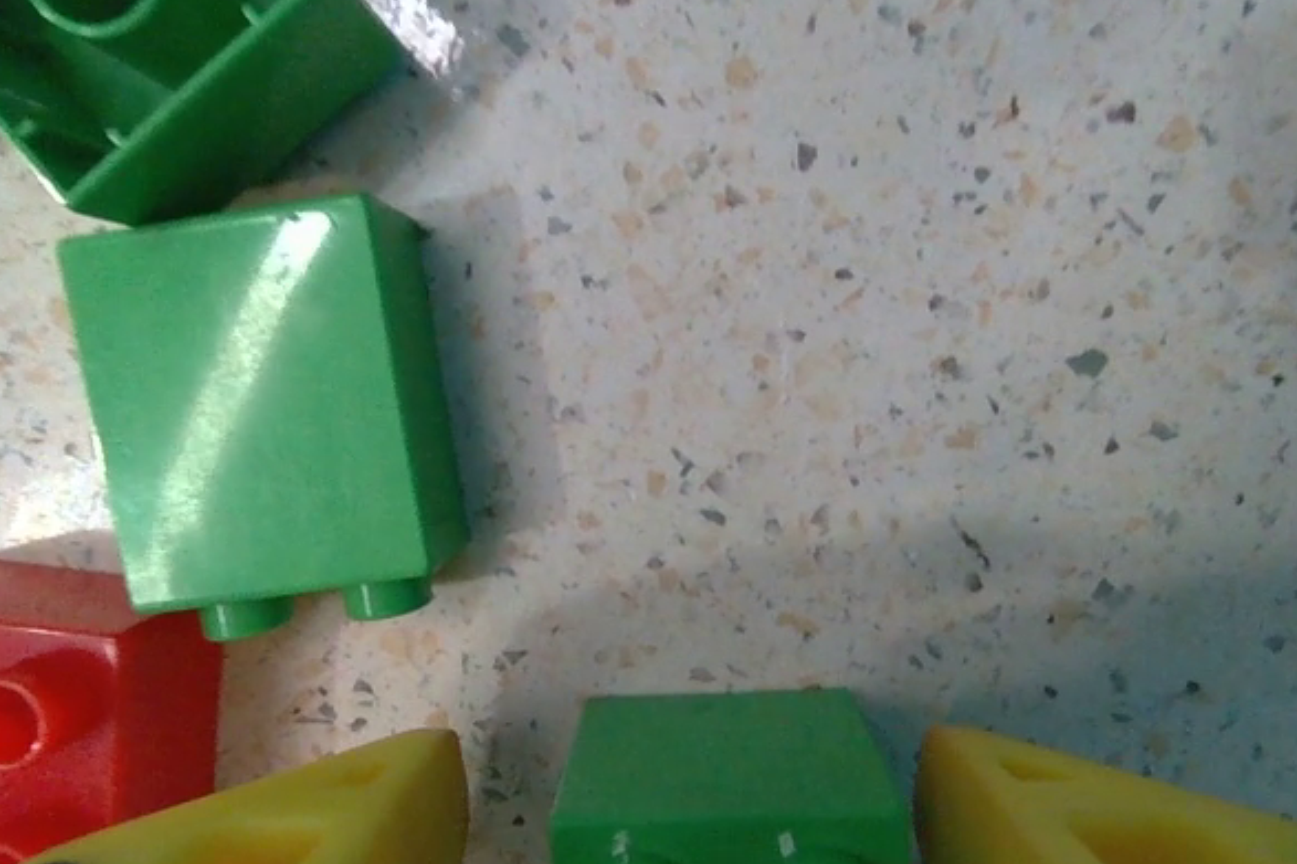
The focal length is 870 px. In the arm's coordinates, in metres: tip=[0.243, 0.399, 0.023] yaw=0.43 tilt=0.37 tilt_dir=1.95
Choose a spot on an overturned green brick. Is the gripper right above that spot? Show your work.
Overturned green brick: at (155, 45)
Spot straight below the gripper: (690, 772)
Error right in the picture ≈ -0.050 m
Error up in the picture ≈ 0.073 m
Picture right, in the arm's axes = (cos(yaw), sin(yaw)) = (cos(0.43), sin(0.43)) = (0.909, 0.417)
Picture up, in the arm's axes = (-sin(yaw), cos(yaw)) = (-0.417, 0.909)
Move = error right × picture right + error up × picture up = -0.050 × (0.909, 0.417) + 0.073 × (-0.417, 0.909) = (-0.076, 0.046) m
New position = tip + move = (0.243, 0.399) + (-0.076, 0.046) = (0.167, 0.445) m
Distance to move = √((-0.076)² + 0.046²) = 0.089 m
Lined up (within 0.02 m)? 0.089 ≥ 0.02, so no
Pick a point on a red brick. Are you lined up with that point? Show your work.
Red brick: at (69, 730)
Spot straight below the gripper: (690, 772)
Error right in the picture ≈ -0.060 m
Error up in the picture ≈ 0.009 m
Picture right, in the arm's axes = (cos(yaw), sin(yaw)) = (cos(0.43), sin(0.43)) = (0.909, 0.417)
Picture up, in the arm's axes = (-sin(yaw), cos(yaw)) = (-0.417, 0.909)
Move = error right × picture right + error up × picture up = -0.060 × (0.909, 0.417) + 0.009 × (-0.417, 0.909) = (-0.058, -0.017) m
New position = tip + move = (0.243, 0.399) + (-0.058, -0.017) = (0.185, 0.382) m
Distance to move = √((-0.058)² + (-0.017)²) = 0.060 m
Lined up (within 0.02 m)? 0.060 ≥ 0.02, so no
